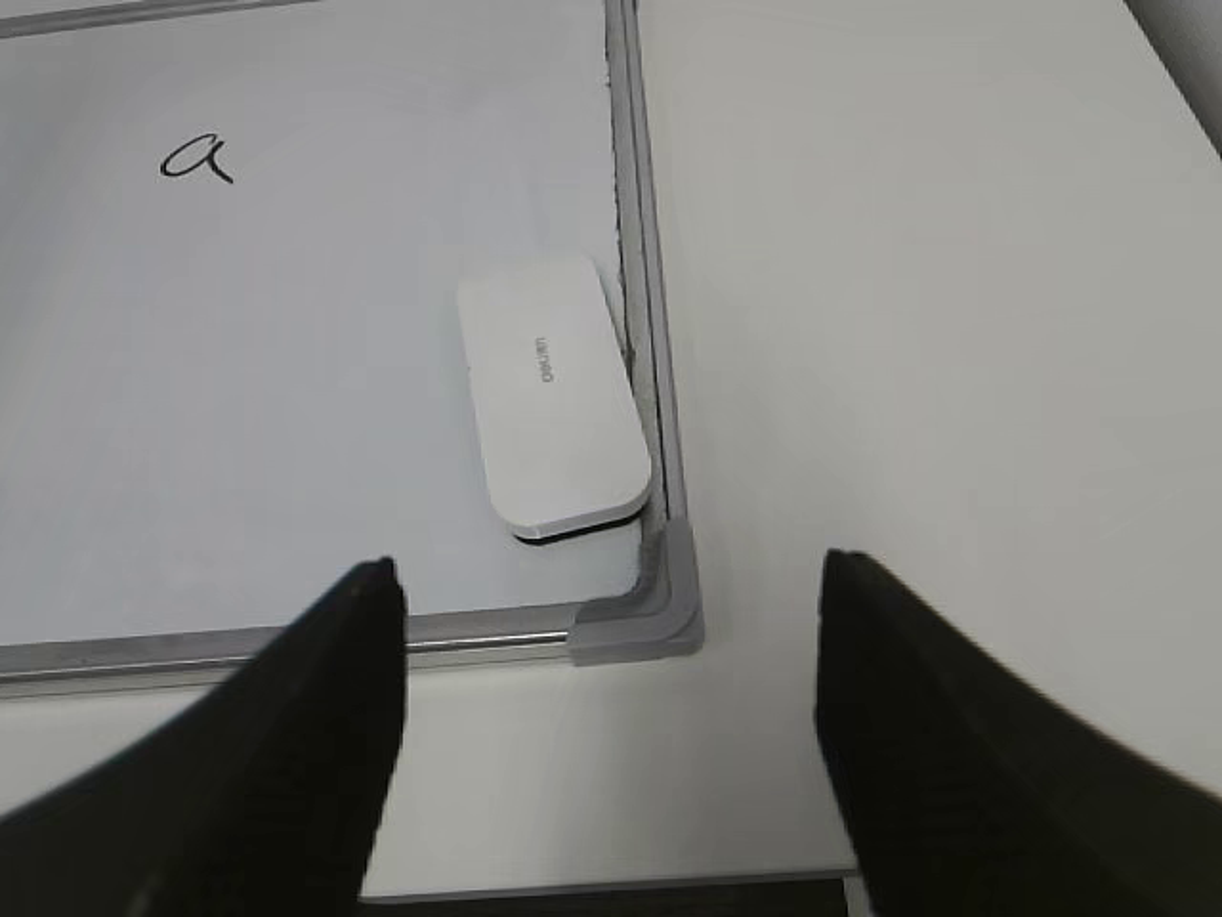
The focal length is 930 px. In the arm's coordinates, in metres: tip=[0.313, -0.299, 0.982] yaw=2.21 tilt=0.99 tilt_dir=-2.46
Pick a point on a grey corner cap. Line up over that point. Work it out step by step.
Grey corner cap: pixel (650, 616)
Spot straight below the gripper: (644, 856)
Offset right in the picture ≈ 0.005 m
Offset up in the picture ≈ 0.075 m
Picture right, in the arm's axes = (cos(yaw), sin(yaw)) = (cos(2.21), sin(2.21)) = (-0.597, 0.803)
Picture up, in the arm's axes = (-sin(yaw), cos(yaw)) = (-0.803, -0.597)
Move = offset right · picture right + offset up · picture up = 0.005 · (-0.597, 0.803) + 0.075 · (-0.803, -0.597) = (-0.063, -0.041) m
Goal = tip + move = (0.313, -0.299) + (-0.063, -0.041) = (0.250, -0.340) m
Length of the move = √((-0.063)² + (-0.041)²) = 0.075 m
Lined up already (within 0.02 m)? 0.075 ≥ 0.02, so no
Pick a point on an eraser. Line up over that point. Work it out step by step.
Eraser: pixel (550, 400)
Spot straight below the gripper: (644, 856)
Offset right in the picture ≈ -0.031 m
Offset up in the picture ≈ 0.169 m
Picture right, in the arm's axes = (cos(yaw), sin(yaw)) = (cos(2.21), sin(2.21)) = (-0.597, 0.803)
Picture up, in the arm's axes = (-sin(yaw), cos(yaw)) = (-0.803, -0.597)
Move = offset right · picture right + offset up · picture up = -0.031 · (-0.597, 0.803) + 0.169 · (-0.803, -0.597) = (-0.117, -0.126) m
Goal = tip + move = (0.313, -0.299) + (-0.117, -0.126) = (0.196, -0.425) m
Length of the move = √((-0.117)² + (-0.126)²) = 0.172 m
Lined up already (within 0.02 m)? 0.172 ≥ 0.02, so no
